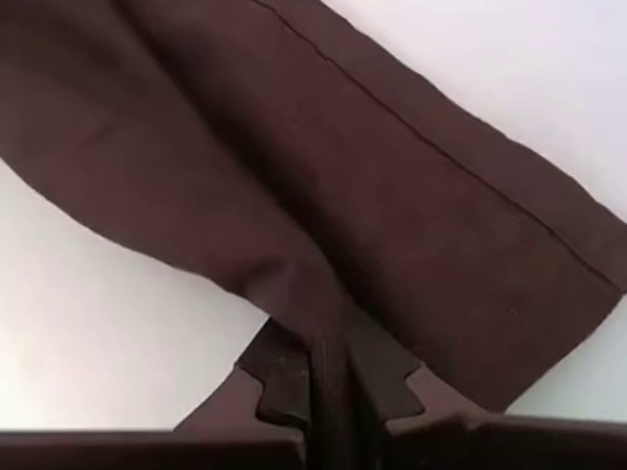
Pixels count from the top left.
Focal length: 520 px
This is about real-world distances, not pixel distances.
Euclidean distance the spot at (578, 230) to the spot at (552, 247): 7 mm.
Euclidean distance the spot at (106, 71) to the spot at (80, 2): 23 mm.
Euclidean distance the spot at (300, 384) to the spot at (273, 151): 77 mm.
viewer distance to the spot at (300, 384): 69 mm.
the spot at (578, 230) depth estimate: 123 mm.
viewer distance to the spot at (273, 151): 133 mm.
